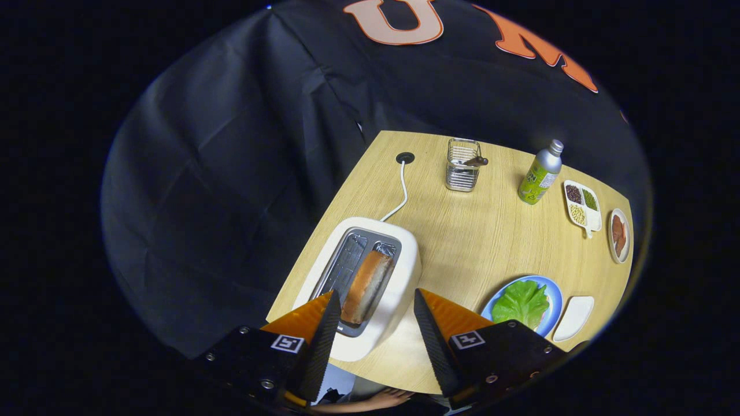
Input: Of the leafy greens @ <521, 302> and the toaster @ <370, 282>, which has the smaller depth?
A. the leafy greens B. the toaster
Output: B. the toaster
